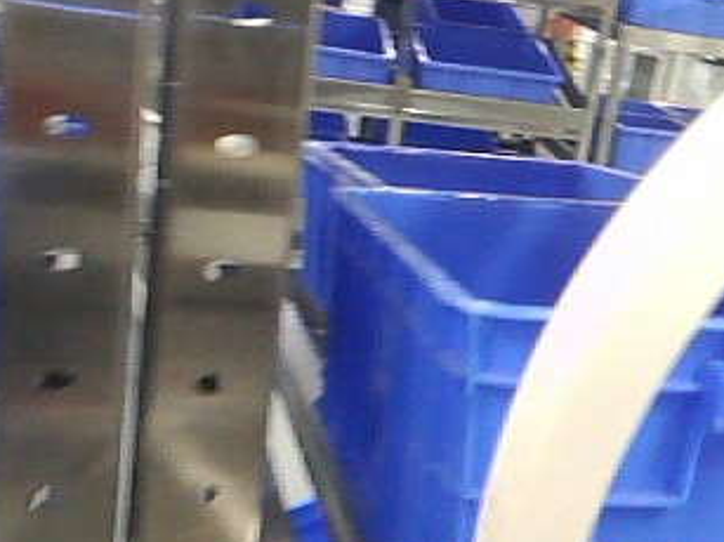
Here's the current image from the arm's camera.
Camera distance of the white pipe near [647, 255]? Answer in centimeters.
9.4 cm
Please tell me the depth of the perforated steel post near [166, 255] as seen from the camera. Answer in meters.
0.469 m
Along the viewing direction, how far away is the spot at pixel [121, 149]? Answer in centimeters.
44.6 cm
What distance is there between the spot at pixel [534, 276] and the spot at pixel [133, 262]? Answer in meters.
0.502 m
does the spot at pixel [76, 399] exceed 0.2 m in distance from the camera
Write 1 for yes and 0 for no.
1
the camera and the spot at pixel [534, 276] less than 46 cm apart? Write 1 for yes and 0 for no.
0
